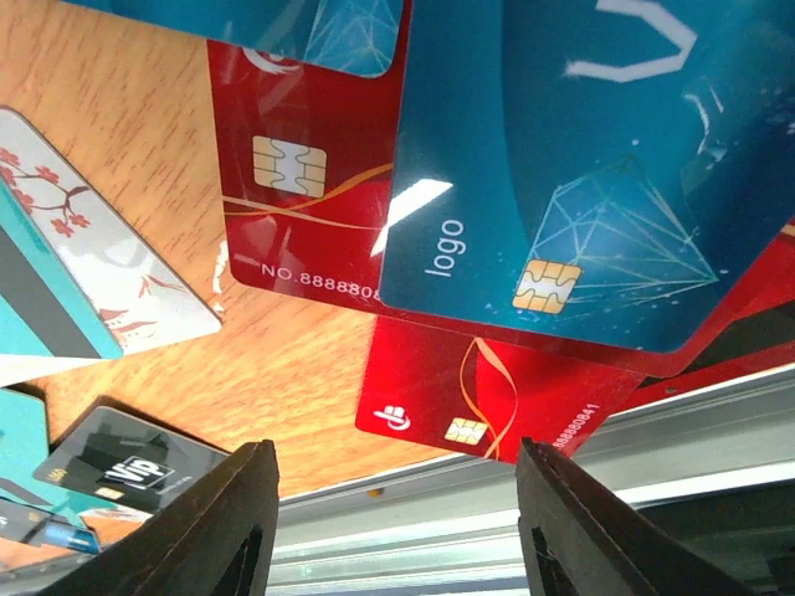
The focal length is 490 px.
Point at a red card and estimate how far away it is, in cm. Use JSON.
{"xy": [445, 390], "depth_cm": 11.0}
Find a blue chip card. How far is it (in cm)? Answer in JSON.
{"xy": [594, 173], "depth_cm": 6.6}
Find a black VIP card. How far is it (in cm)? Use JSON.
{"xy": [119, 458], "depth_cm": 16.5}
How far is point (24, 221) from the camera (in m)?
0.089
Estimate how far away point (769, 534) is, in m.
0.119
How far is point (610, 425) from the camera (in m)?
0.146
